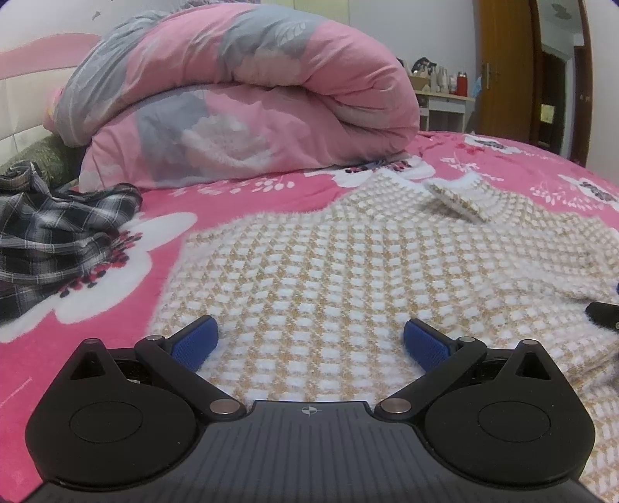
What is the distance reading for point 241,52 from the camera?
13.91 inches

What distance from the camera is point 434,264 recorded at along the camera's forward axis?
191 mm

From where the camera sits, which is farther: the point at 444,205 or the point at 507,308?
the point at 444,205

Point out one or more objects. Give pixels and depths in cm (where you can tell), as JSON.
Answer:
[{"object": "collar", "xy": [460, 197], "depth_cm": 25.4}, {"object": "rolled quilt", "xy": [240, 100], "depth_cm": 40.2}, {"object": "plaid shirt", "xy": [58, 228]}]

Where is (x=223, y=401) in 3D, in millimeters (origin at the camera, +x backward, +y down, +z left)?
(-65, 37, 22)

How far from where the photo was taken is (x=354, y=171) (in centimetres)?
45.2

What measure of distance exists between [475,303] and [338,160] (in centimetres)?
36.7

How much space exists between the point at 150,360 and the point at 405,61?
231.8cm

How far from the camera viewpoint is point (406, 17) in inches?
61.99

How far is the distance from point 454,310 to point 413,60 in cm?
230.1

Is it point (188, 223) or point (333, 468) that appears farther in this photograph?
point (188, 223)

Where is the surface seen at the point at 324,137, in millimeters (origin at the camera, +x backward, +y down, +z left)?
(-441, -189, -22)

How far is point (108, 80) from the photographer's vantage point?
36.5 centimetres

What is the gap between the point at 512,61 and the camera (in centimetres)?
143.7

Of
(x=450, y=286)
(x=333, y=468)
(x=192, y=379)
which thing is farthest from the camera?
(x=450, y=286)

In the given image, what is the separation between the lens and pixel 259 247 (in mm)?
210

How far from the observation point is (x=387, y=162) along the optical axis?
1.708ft

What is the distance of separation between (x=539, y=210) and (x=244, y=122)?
423mm
